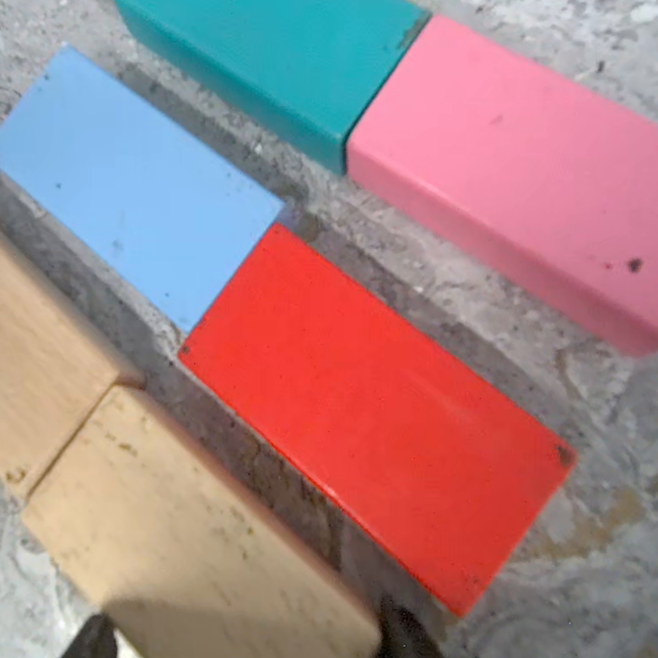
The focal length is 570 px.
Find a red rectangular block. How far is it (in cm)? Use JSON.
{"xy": [437, 463], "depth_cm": 8.7}
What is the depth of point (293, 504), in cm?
10.3
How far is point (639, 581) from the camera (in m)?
0.091
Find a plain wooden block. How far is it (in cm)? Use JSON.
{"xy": [245, 624], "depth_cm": 10.0}
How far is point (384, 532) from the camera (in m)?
0.086
